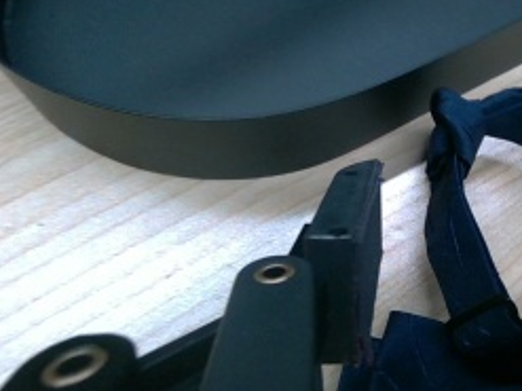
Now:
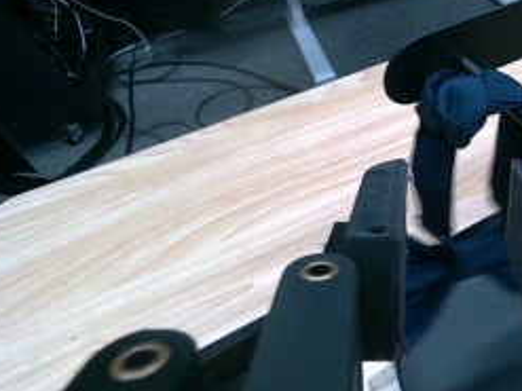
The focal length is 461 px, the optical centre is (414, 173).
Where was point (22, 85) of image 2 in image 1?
out of view
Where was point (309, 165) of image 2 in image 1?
out of view
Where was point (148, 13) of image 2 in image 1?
out of view
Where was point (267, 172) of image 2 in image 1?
out of view
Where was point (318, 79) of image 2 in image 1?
out of view
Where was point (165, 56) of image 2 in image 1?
out of view
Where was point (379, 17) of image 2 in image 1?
out of view
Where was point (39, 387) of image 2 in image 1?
out of view
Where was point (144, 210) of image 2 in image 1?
out of view
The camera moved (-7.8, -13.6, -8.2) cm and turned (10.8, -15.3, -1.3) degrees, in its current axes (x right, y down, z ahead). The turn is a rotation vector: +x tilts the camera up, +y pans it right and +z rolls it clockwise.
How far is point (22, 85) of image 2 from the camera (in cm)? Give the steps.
In image 1: out of view, so can't triangulate
Depth ≈ 113.2 cm
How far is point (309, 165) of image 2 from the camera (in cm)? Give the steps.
In image 1: out of view, so can't triangulate
Depth ≈ 37.2 cm
